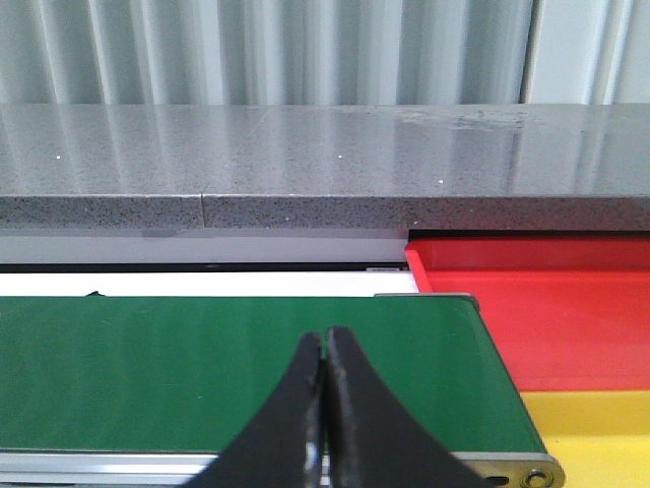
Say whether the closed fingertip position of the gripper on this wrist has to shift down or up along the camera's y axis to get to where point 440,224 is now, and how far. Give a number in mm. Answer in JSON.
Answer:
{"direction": "up", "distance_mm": 41}

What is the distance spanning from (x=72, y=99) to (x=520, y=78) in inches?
35.83

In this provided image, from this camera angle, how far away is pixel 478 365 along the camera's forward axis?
305mm

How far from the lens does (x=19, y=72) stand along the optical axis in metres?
1.00

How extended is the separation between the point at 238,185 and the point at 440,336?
1.016 feet

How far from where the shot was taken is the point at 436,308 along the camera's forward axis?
0.36m

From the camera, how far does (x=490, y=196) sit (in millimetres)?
511

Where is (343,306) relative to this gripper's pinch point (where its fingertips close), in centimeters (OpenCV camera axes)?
(1.1, 2.2, 24.9)

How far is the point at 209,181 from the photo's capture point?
56.9 centimetres

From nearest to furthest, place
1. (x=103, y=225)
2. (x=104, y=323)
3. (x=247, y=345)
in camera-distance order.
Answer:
(x=247, y=345) < (x=104, y=323) < (x=103, y=225)

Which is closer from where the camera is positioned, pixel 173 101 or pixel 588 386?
pixel 588 386

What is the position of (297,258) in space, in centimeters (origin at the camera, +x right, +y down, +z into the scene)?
(-3.6, 2.9, 57.0)

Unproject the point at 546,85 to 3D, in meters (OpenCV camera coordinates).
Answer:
(0.437, -0.295, 1.004)

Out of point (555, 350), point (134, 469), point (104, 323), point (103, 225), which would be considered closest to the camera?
point (134, 469)

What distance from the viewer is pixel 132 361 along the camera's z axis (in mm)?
311

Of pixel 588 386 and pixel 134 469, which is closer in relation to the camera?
pixel 134 469

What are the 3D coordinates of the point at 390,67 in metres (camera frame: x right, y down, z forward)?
(0.122, -0.324, 0.978)

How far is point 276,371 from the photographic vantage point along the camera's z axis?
30.1 centimetres

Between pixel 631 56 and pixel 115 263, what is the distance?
100.1 centimetres

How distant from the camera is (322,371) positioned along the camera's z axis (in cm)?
9.4

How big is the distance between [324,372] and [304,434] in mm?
20

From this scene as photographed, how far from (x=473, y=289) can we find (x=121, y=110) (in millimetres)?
785

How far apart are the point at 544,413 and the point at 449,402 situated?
0.332ft

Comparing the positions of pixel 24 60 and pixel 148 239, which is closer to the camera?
pixel 148 239

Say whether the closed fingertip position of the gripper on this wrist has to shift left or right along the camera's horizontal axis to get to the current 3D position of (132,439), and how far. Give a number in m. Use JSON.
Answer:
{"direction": "left", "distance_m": 0.100}

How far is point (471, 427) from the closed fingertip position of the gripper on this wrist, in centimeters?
17.3

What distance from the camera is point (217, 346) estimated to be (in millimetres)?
325
